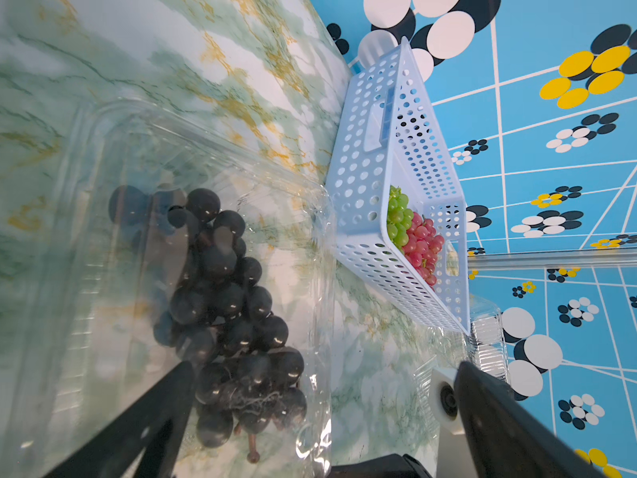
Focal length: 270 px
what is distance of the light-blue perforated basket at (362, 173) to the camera 25.3 cm
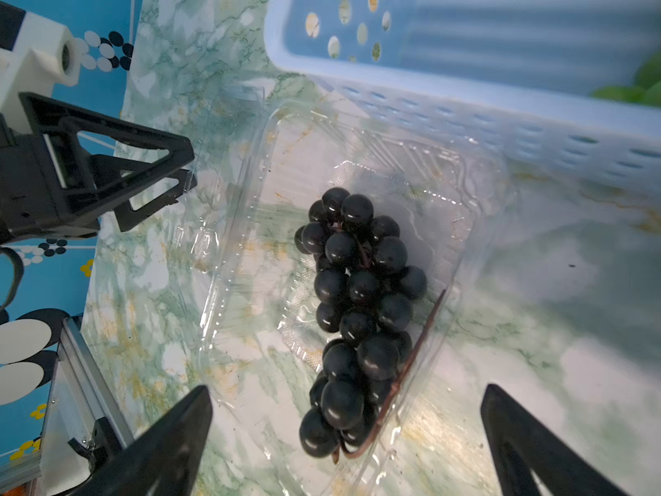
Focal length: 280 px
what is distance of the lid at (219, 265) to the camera 26.1 cm
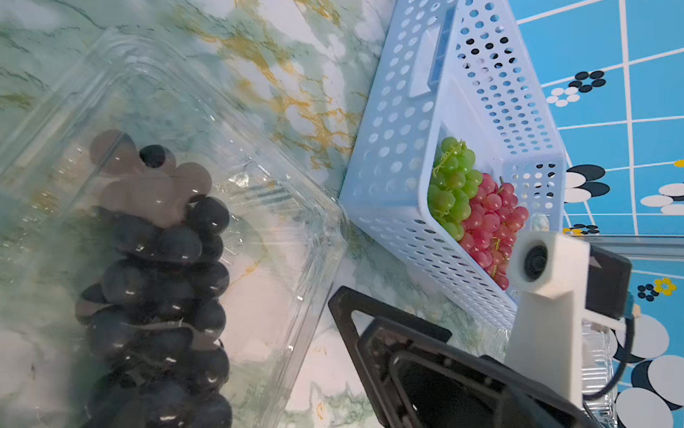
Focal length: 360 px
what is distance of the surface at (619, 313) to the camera 19.7 cm
